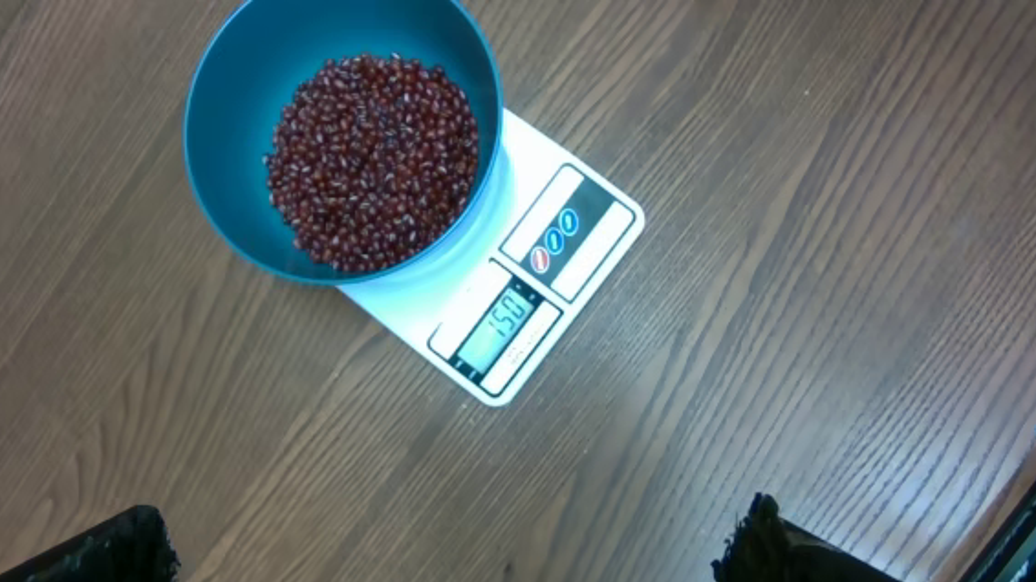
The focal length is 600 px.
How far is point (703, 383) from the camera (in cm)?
36.0
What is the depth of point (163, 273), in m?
0.419
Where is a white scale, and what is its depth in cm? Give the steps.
Location: (482, 304)
Opposite edges: (419, 353), (574, 156)
Apparent size = sqrt((574 - 419)**2 + (353 - 156)**2) = 251 px
True size ~ 15.3 cm
Depth = focal length * true size / apparent size = 600 * 15.3 / 251 = 36.6 cm
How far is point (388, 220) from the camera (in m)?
0.336
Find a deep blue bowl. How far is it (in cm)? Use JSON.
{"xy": [282, 35], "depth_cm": 33.3}
